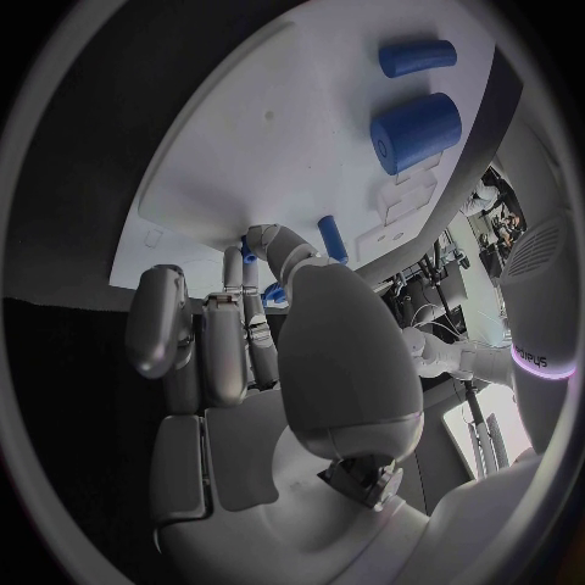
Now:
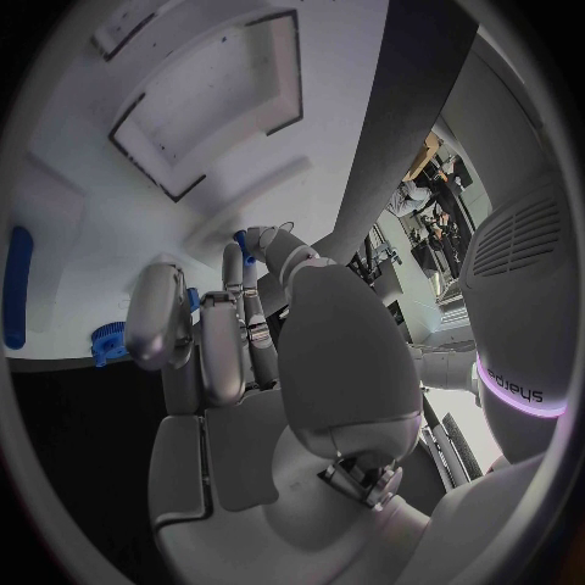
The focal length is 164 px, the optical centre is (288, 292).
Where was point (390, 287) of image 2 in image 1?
[455, 289]
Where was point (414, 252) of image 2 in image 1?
[482, 257]
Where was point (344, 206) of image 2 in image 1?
[427, 222]
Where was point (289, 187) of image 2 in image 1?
[409, 218]
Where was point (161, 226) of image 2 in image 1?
[358, 229]
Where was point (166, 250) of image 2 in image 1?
[350, 240]
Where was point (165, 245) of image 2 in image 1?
[352, 237]
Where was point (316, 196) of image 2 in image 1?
[416, 219]
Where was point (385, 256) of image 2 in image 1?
[452, 257]
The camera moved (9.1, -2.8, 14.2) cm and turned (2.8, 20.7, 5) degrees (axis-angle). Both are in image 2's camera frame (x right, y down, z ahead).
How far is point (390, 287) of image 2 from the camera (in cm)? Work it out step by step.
Match in image 1: (455, 289)
Lens distortion: too large to triangulate
Depth by eye ~ 137.5 cm
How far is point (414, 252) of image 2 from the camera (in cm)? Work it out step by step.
Match in image 1: (482, 257)
Lens distortion: too large to triangulate
Depth by eye ~ 242.8 cm
